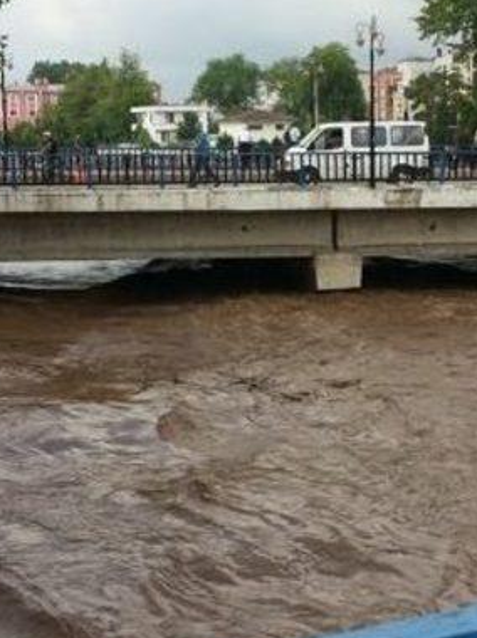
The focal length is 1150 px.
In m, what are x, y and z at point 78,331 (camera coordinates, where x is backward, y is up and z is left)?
(-21.42, -0.21, 2.92)

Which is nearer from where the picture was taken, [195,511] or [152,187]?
[195,511]

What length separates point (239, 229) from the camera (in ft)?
80.4

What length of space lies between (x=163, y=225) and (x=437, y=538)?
1574cm

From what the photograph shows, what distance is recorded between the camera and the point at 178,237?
2444cm

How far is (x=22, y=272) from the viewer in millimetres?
30632

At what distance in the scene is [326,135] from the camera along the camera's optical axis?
29737 millimetres

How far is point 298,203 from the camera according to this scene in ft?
77.8

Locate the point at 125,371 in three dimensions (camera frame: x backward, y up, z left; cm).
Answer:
(-1767, -79, 170)

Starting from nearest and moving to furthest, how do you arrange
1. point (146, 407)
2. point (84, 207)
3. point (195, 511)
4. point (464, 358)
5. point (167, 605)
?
point (167, 605) < point (195, 511) < point (146, 407) < point (464, 358) < point (84, 207)

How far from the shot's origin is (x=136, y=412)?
48.7 ft

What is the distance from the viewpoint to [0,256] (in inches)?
955

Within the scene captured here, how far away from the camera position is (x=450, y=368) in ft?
57.0

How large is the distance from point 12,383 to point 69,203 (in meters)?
7.16

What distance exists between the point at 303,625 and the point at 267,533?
2.02 metres

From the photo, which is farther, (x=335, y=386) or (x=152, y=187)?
(x=152, y=187)

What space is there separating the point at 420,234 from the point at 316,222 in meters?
2.35

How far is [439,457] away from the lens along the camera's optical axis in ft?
39.9

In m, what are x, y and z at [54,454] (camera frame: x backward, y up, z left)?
(-12.58, -1.43, 1.95)

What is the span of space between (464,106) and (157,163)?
39601 millimetres

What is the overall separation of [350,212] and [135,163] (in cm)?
473

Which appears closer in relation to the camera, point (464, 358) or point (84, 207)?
point (464, 358)

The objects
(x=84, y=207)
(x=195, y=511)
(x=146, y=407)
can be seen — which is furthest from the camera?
(x=84, y=207)
